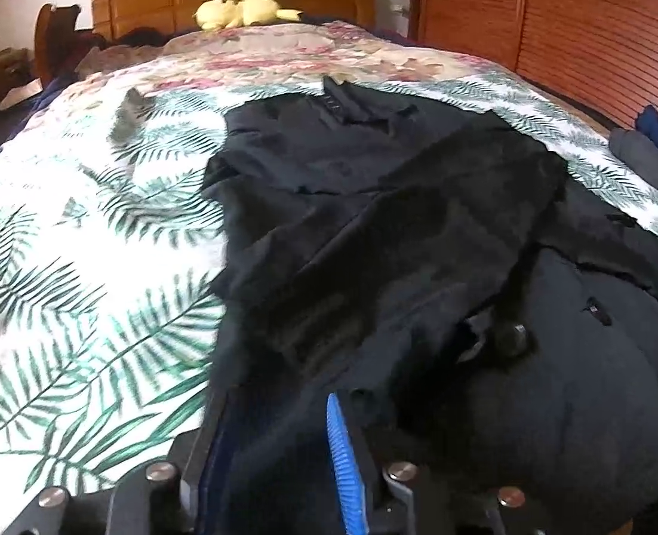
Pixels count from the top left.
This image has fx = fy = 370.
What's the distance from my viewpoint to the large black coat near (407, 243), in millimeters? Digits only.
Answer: 205
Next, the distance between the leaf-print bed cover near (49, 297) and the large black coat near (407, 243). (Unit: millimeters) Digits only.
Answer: 232
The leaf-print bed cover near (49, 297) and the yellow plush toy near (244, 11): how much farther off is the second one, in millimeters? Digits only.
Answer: 1171
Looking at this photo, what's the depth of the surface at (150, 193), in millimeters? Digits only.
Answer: 314
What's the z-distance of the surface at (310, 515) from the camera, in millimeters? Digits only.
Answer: 114
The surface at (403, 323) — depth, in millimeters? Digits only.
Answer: 161
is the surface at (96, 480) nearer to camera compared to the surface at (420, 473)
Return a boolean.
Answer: false
